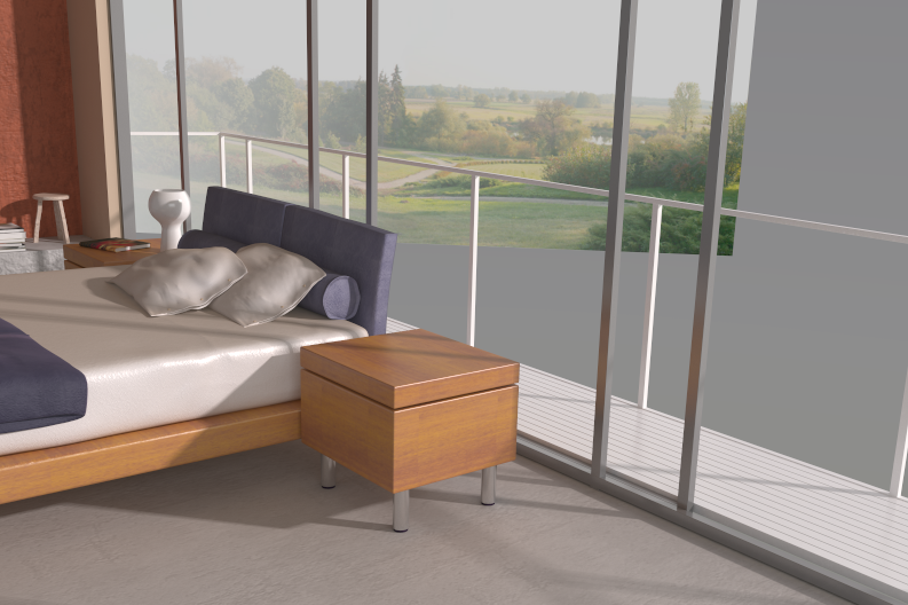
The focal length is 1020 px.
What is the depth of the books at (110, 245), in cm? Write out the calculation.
Opposite edges: (78, 244), (150, 244)
True span ≈ 40.4 cm
Apparent span = 150 - 78 = 72 px
Depth = focal length * true span / apparent span = 1020 * 40.4 / 72 = 572.3 cm
